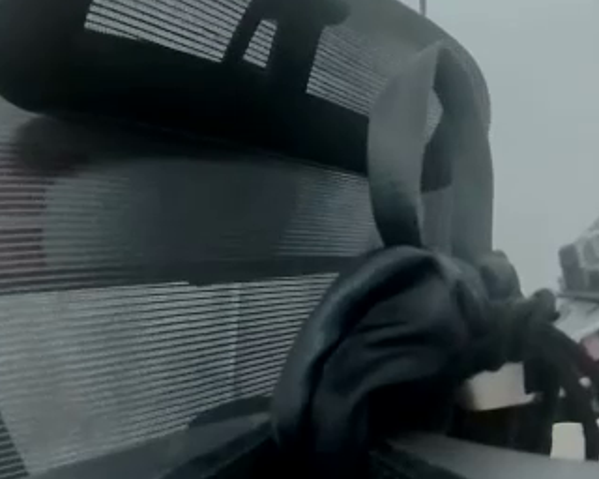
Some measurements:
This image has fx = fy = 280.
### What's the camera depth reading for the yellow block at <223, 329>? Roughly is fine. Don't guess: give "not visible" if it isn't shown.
not visible

